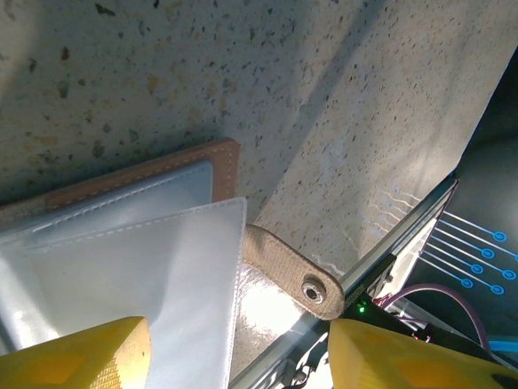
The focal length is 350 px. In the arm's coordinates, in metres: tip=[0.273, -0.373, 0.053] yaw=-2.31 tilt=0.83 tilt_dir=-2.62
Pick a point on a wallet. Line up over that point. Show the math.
Wallet: at (128, 254)
Where the gripper would land: (187, 290)
Offset right in the picture ≈ -0.012 m
Offset up in the picture ≈ 0.022 m
Picture right, in the arm's axes = (cos(yaw), sin(yaw)) = (cos(-2.31), sin(-2.31)) = (-0.674, -0.739)
Picture up, in the arm's axes = (-sin(yaw), cos(yaw)) = (0.739, -0.674)
Move = offset right × picture right + offset up × picture up = -0.012 × (-0.674, -0.739) + 0.022 × (0.739, -0.674) = (0.024, -0.006) m
New position = tip + move = (0.273, -0.373) + (0.024, -0.006) = (0.297, -0.379) m
Length of the move = √(0.024² + (-0.006)²) = 0.025 m
Lined up already (within 0.02 m)? 0.025 ≥ 0.02, so no
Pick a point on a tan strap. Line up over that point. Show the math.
Tan strap: at (296, 276)
Where the gripper would land: (187, 290)
Offset right in the picture ≈ 0.038 m
Offset up in the picture ≈ -0.013 m (measured in the arm's xy plane; from this camera angle, the point appears above the landing spot)
Picture right, in the arm's axes = (cos(yaw), sin(yaw)) = (cos(-2.31), sin(-2.31)) = (-0.674, -0.739)
Picture up, in the arm's axes = (-sin(yaw), cos(yaw)) = (0.739, -0.674)
Move = offset right × picture right + offset up × picture up = 0.038 × (-0.674, -0.739) + (-0.013) × (0.739, -0.674) = (-0.035, -0.019) m
New position = tip + move = (0.273, -0.373) + (-0.035, -0.019) = (0.238, -0.392) m
Length of the move = √((-0.035)² + (-0.019)²) = 0.040 m
Lined up already (within 0.02 m)? 0.040 ≥ 0.02, so no
